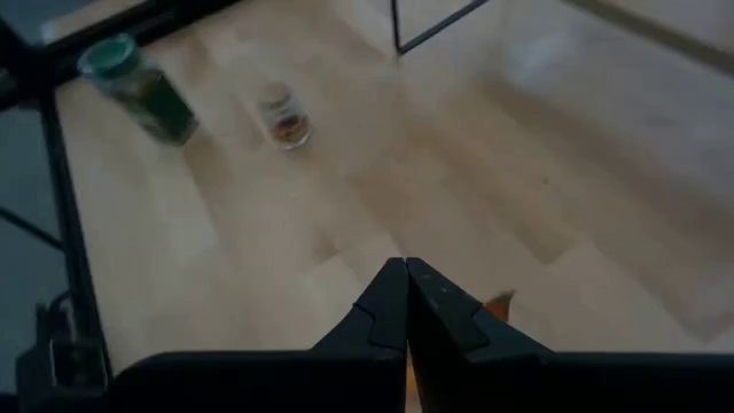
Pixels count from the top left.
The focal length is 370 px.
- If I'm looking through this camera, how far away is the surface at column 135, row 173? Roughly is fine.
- 406 millimeters
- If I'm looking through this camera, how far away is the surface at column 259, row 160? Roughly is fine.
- 391 millimeters
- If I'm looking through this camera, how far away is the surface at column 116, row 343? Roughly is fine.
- 310 millimeters
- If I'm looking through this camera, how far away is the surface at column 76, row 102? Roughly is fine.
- 485 millimeters
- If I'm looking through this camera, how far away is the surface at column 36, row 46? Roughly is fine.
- 555 millimeters
